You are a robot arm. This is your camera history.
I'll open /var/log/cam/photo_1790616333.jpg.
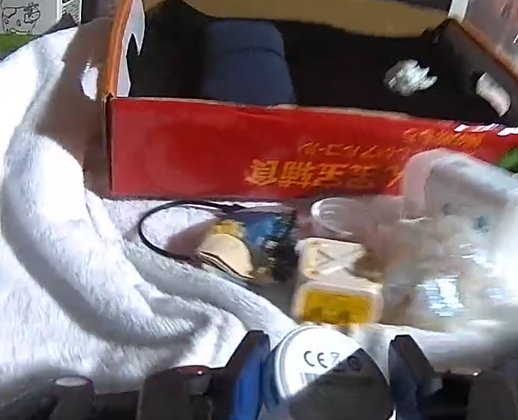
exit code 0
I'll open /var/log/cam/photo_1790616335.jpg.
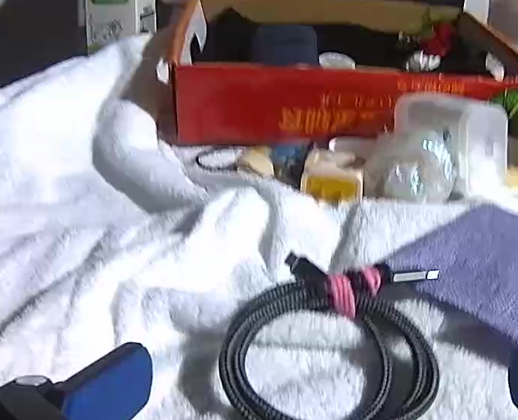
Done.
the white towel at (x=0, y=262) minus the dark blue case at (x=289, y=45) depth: -24.4 centimeters.
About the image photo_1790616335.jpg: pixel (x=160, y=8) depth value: 69.5 centimeters.
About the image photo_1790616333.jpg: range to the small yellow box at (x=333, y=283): 25.3 centimeters.
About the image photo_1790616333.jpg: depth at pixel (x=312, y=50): 48.6 centimeters.
